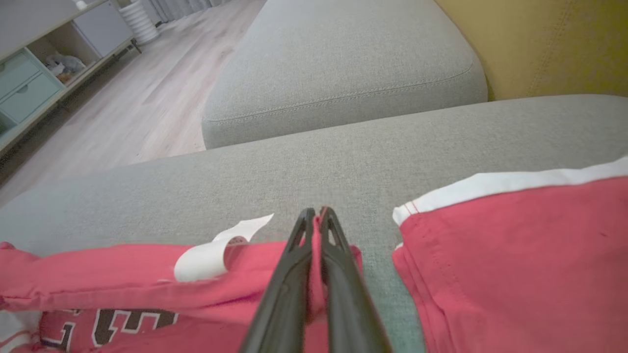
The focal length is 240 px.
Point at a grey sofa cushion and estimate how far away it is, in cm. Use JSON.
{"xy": [341, 62], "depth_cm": 43.6}
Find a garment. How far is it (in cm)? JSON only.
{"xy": [511, 255], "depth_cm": 12.6}
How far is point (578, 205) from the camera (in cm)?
12.5
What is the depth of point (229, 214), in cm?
24.1
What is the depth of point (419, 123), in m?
0.28
